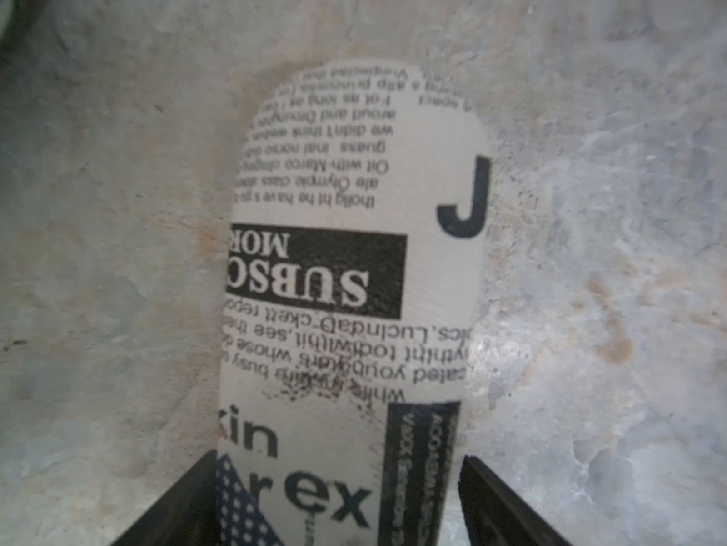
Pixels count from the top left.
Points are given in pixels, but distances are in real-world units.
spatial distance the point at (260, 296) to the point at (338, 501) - 5 cm
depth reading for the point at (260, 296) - 7 cm
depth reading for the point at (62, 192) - 9 cm
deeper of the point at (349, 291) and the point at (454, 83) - the point at (454, 83)
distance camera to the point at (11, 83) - 9 cm
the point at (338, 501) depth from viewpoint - 6 cm
